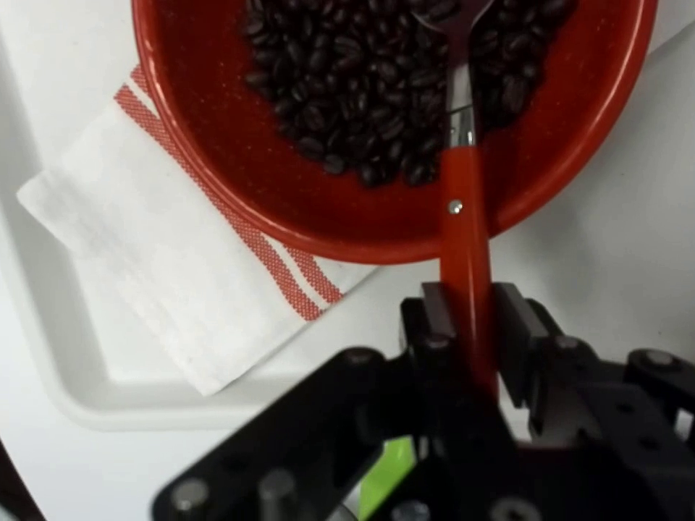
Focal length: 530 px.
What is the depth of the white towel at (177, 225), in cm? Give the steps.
Physical span ~ 14.6 cm
Edge pixels: (82, 135), (292, 334)
Apparent span = sqrt((292 - 82)**2 + (334 - 135)**2) = 289 px
Depth = focal length * physical span / apparent span = 530 * 14.6 / 289 = 26.8 cm
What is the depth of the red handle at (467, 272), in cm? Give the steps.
Physical span ~ 1.5 cm
Edge pixels: (440, 274), (489, 271)
Apparent span = sqrt((489 - 440)**2 + (274 - 271)**2) = 49 px
Depth = focal length * physical span / apparent span = 530 * 1.5 / 49 = 16.2 cm
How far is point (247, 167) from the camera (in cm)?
21.1
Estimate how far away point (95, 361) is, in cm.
32.1
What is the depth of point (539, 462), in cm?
9.3
